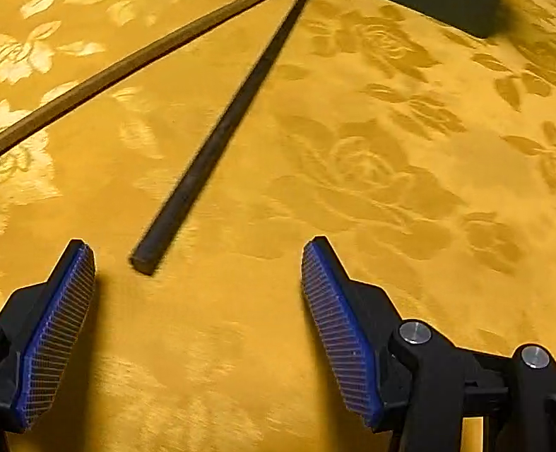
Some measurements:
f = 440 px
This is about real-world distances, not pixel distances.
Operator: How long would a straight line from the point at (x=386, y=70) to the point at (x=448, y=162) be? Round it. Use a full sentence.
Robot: The vector from the point at (x=386, y=70) to the point at (x=448, y=162) has a length of 6cm.
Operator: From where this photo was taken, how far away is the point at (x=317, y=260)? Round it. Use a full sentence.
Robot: The camera is separated from the point at (x=317, y=260) by 12cm.
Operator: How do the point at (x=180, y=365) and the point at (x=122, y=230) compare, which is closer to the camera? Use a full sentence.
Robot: Between the point at (x=180, y=365) and the point at (x=122, y=230), the lens is nearest to the point at (x=180, y=365).
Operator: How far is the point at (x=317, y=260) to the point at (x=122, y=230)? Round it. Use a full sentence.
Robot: Measured point to point, the point at (x=317, y=260) and the point at (x=122, y=230) are 7cm apart.
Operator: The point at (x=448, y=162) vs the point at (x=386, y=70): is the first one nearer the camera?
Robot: yes
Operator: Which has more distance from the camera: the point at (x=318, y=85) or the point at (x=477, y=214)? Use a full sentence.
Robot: As for the point at (x=477, y=214) and the point at (x=318, y=85), the farther away is the point at (x=318, y=85).
